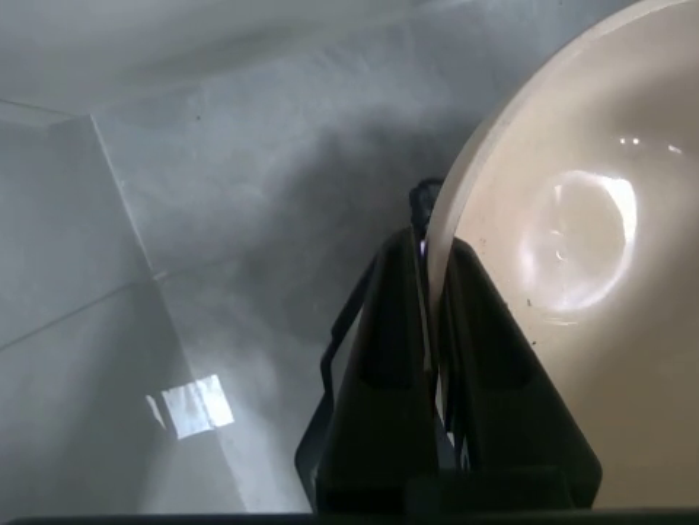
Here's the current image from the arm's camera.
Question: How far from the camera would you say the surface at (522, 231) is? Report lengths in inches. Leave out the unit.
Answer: 6.5

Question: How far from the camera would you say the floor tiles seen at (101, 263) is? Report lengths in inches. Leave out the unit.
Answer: 24.3

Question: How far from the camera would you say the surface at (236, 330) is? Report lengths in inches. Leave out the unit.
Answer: 28.3

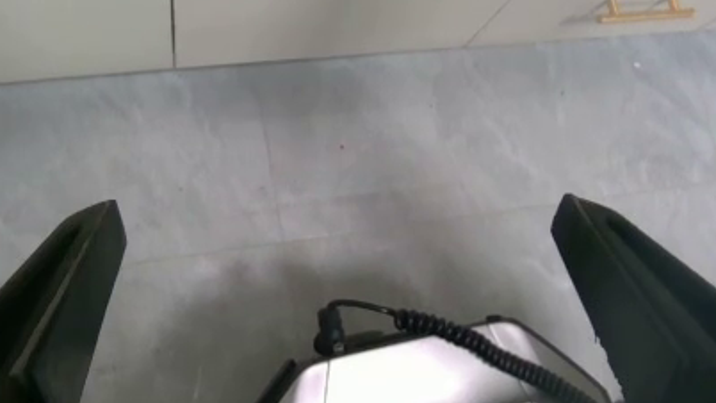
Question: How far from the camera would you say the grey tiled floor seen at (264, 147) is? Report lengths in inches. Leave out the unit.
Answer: 32.4

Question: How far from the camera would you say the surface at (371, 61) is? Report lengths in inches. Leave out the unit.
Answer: 35.3

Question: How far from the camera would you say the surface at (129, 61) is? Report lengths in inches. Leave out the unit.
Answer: 27.7

